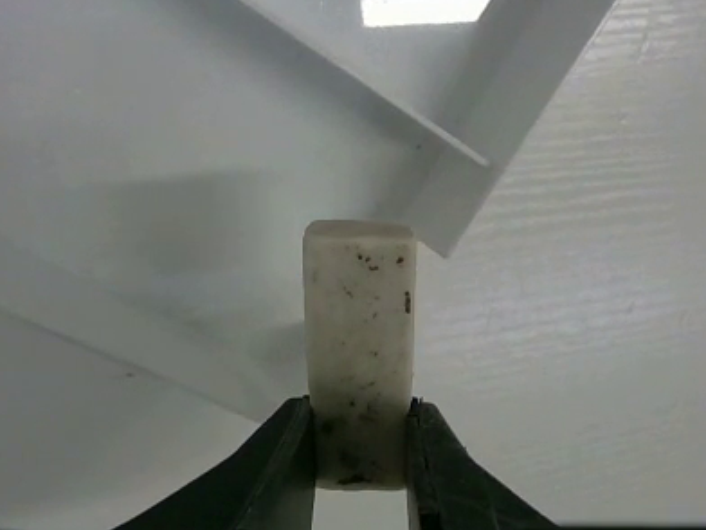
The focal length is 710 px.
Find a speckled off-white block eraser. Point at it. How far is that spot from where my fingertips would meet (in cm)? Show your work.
Where the fingertips would meet: pixel (356, 417), depth ≈ 14.9 cm
Speckled off-white block eraser: pixel (359, 265), depth ≈ 12.8 cm
Forward = object depth - fingertip depth = 12.8 - 14.9 = -2.1 cm
Right of the fingertips ≈ 0.1 cm
Down from the fingertips ≈ -3.0 cm
Total distance = √(forward² + right² + down²) = √((-2.1)² + 0.1² + (-3.0)²) = 3.7 cm
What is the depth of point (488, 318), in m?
0.22
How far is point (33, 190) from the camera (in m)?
0.17
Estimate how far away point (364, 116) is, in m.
0.18
